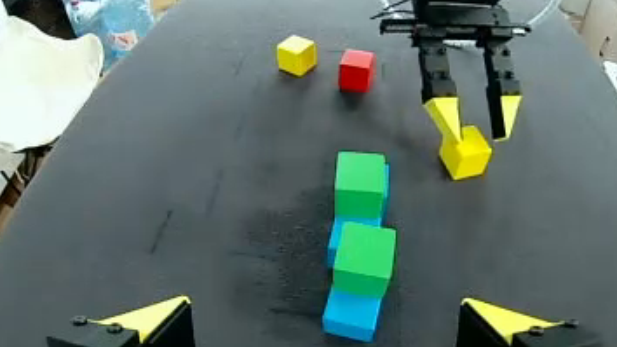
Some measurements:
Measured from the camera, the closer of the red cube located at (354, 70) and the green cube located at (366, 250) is the green cube.
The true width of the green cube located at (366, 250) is 1.2 inches.
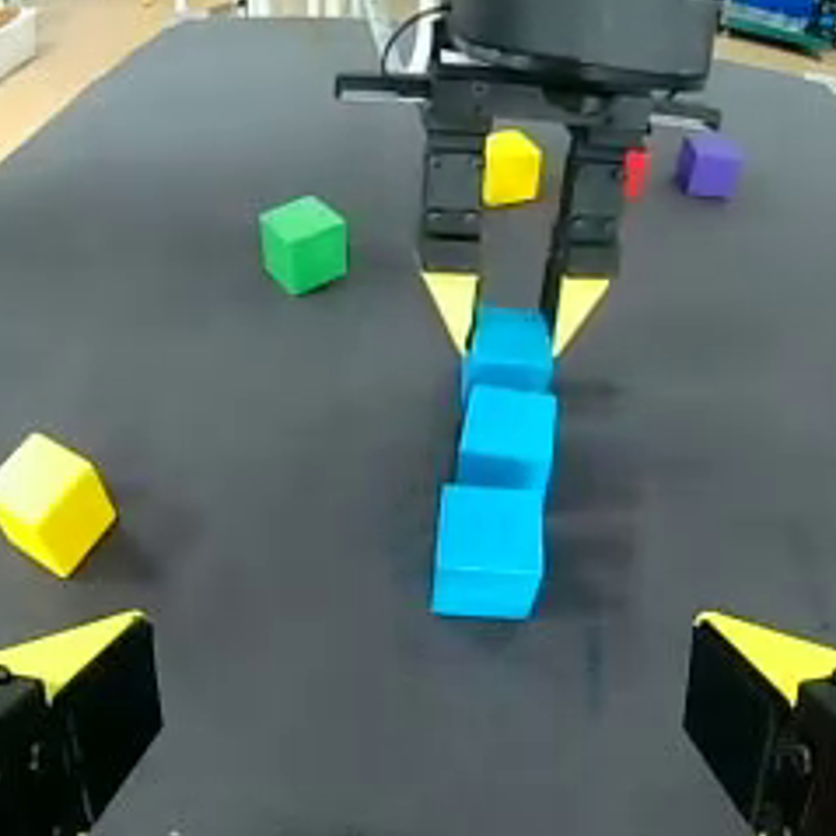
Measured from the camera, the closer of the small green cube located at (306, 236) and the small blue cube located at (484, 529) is the small blue cube.
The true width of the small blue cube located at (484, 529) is 1.2 inches.
